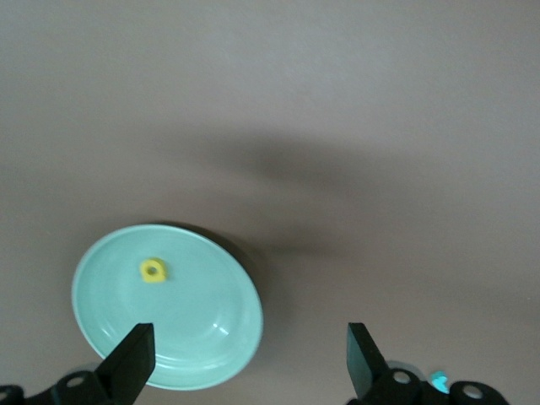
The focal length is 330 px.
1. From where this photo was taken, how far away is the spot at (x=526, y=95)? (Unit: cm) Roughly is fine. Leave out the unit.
28
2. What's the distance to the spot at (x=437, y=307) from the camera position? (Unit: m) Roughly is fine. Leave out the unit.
0.34
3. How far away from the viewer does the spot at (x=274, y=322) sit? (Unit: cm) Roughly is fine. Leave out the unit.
36
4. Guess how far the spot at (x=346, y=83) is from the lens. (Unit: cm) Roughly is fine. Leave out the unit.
28
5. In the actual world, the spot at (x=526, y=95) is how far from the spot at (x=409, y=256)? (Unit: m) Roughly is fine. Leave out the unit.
0.17
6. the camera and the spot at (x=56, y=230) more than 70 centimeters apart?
no
